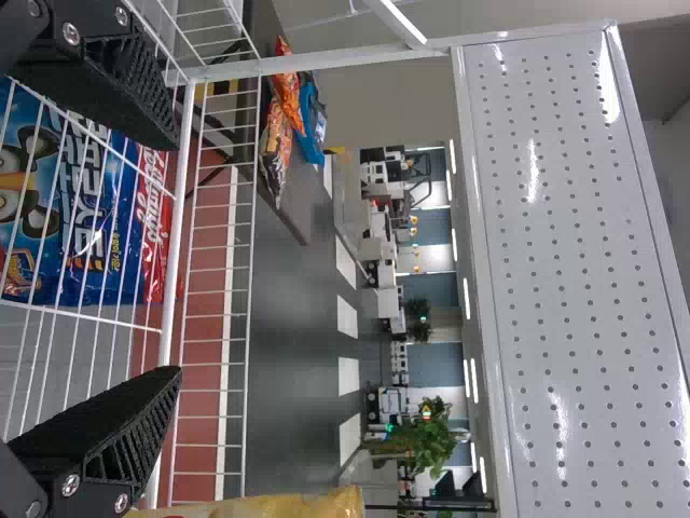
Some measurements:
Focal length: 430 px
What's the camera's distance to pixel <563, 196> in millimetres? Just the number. 443
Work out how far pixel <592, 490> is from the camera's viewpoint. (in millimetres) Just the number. 362
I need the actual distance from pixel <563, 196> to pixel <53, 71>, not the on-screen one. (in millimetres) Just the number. 452
